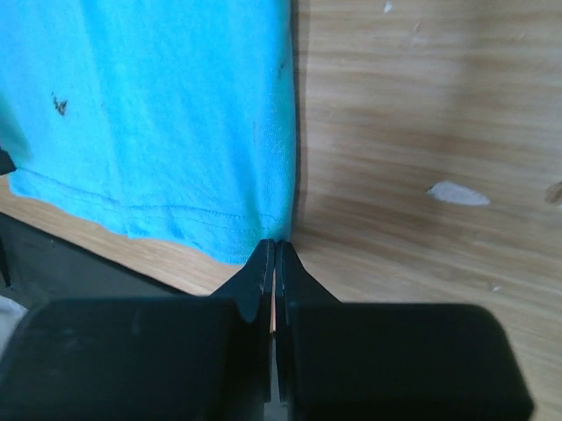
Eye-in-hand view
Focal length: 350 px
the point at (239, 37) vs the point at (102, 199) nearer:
the point at (239, 37)
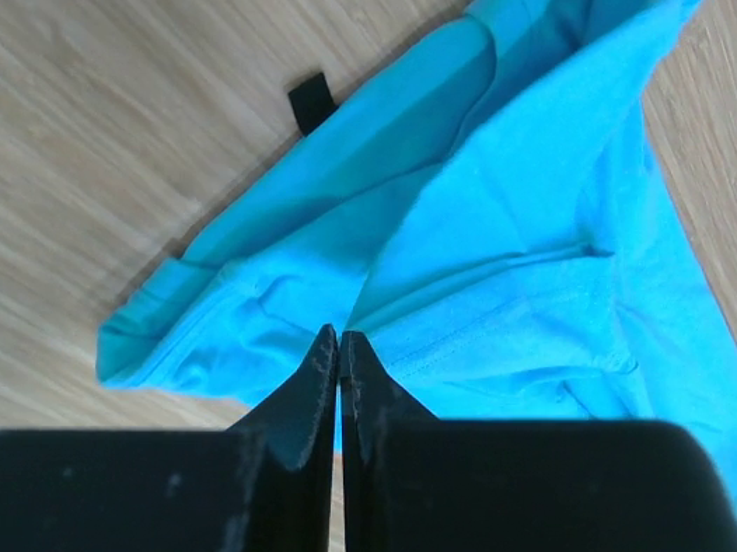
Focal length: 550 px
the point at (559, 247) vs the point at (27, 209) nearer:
the point at (27, 209)
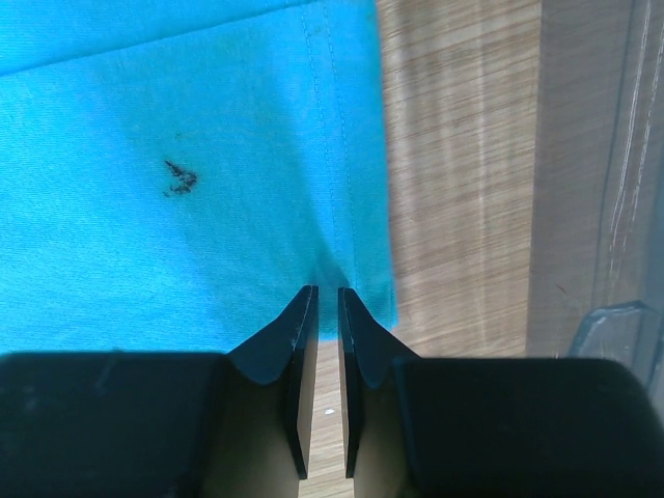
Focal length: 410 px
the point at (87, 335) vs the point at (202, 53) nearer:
the point at (202, 53)
